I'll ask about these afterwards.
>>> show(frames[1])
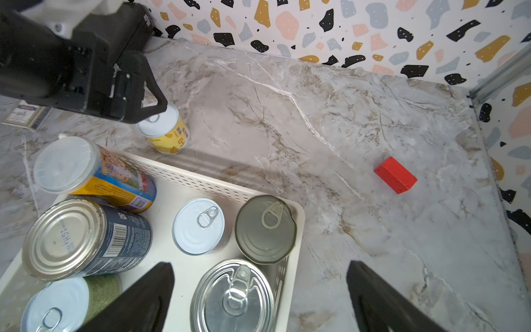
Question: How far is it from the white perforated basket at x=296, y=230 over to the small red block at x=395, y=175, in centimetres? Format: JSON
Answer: {"result_cm": 23.6}

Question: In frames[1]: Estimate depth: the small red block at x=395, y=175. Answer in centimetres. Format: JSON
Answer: {"result_cm": 33.4}

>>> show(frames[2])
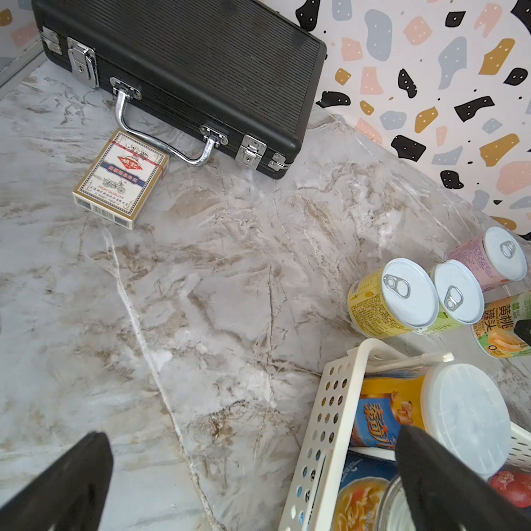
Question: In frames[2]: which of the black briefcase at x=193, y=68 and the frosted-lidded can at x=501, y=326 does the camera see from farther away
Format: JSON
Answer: {"result": "frosted-lidded can"}

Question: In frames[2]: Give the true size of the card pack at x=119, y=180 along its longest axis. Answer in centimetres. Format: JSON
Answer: {"result_cm": 8.9}

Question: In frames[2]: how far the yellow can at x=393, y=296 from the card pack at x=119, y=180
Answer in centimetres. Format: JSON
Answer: {"result_cm": 30.2}

